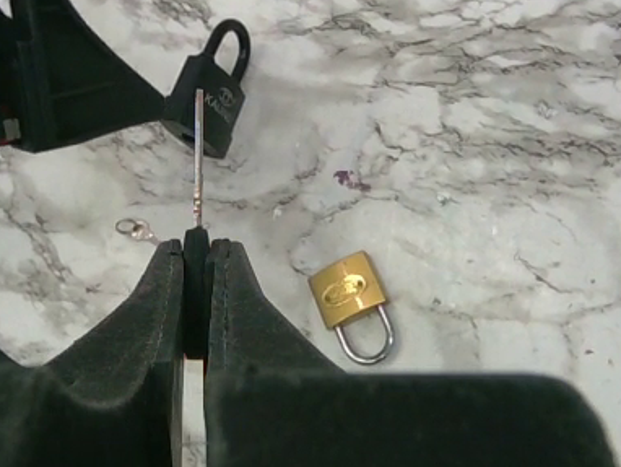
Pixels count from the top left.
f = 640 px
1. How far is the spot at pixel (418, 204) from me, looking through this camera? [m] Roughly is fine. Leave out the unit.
0.36
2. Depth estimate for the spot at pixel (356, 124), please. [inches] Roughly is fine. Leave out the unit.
15
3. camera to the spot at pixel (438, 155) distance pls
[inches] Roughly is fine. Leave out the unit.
14
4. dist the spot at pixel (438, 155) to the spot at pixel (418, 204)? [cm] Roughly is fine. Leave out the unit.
3
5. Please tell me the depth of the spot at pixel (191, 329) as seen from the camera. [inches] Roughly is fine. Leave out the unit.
5
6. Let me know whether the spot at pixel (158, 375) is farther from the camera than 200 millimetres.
no
